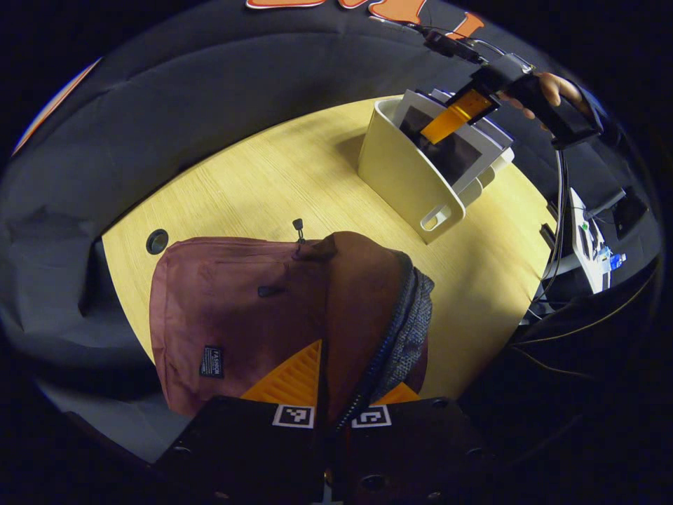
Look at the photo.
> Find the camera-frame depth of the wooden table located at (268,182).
0.40 m.
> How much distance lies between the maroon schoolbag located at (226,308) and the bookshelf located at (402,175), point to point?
0.34 m.
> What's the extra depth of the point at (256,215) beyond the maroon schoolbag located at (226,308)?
0.14 m.
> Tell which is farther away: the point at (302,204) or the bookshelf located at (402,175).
The point at (302,204).
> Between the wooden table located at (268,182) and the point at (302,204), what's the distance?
0.09 m.
